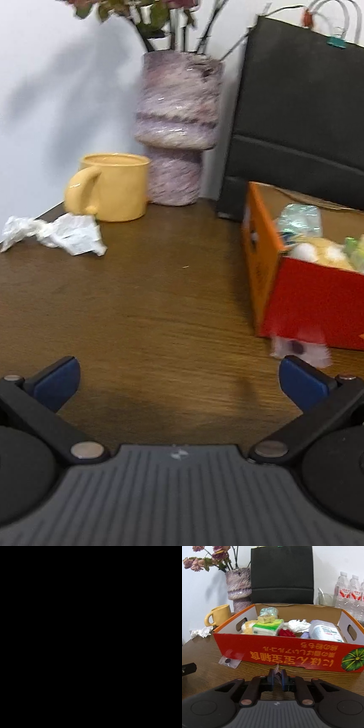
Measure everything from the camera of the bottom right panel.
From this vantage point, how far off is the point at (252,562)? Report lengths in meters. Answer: It's about 0.350 m away.
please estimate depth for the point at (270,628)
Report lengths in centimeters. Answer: About 19.5 cm from the camera.
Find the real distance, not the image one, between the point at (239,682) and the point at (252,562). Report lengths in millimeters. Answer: 451 mm or so.
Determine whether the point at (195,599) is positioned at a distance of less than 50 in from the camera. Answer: yes
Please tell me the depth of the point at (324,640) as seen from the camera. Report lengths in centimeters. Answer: It's 14.0 cm away.
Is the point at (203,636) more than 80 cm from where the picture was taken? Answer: no
